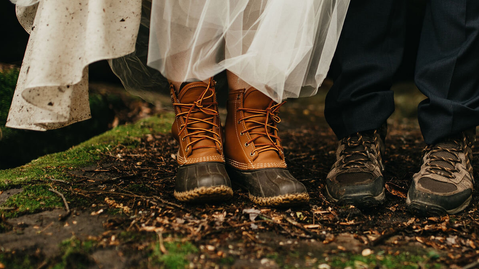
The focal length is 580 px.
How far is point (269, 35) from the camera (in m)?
0.96
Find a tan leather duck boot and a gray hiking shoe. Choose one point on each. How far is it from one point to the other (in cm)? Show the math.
Tan leather duck boot: pixel (200, 143), depth ≈ 105.2 cm
Gray hiking shoe: pixel (444, 177), depth ≈ 104.8 cm
Difference in the image plane ≈ 44.3 cm
Depth difference = 105.2 - 104.8 = 0.4 cm
Distance = √(difference in the image plane² + depth difference²) = √(44.3² + 0.4²) = 44.3 cm
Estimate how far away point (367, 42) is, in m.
1.13
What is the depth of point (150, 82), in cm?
116.7
